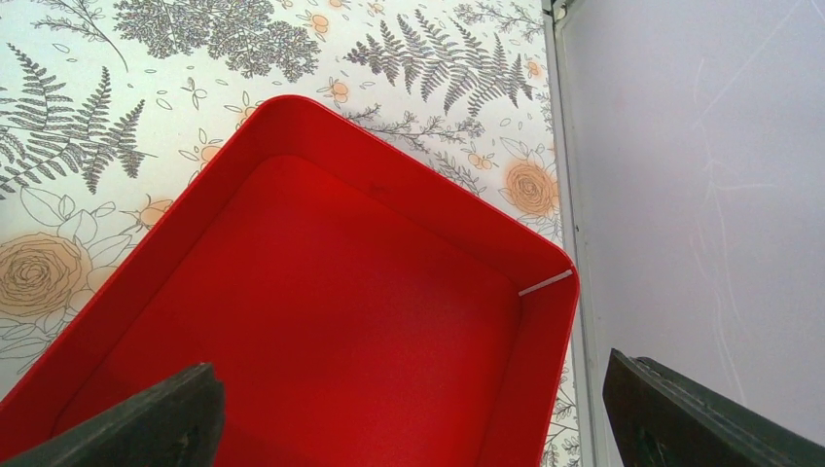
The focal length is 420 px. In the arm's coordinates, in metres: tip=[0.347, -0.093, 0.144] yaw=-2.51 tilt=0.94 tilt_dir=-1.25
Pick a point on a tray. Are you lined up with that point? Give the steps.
Tray: pixel (328, 274)
Going straight down, the gripper lands at: (327, 409)
Error right in the image ≈ -0.006 m
Error up in the image ≈ 0.069 m
Image right, in the arm's axes = (cos(yaw), sin(yaw)) = (cos(-2.51), sin(-2.51)) = (-0.807, -0.590)
Image up, in the arm's axes = (-sin(yaw), cos(yaw)) = (0.590, -0.807)
Move = error right * image right + error up * image up = -0.006 * (-0.807, -0.590) + 0.069 * (0.590, -0.807) = (0.046, -0.052) m
Target = tip + move = (0.347, -0.093) + (0.046, -0.052) = (0.393, -0.145) m
Distance to move = sqrt(0.046^2 + (-0.052)^2) = 0.069 m
Lined up (within 0.02 m)? 0.069 >= 0.02, so no
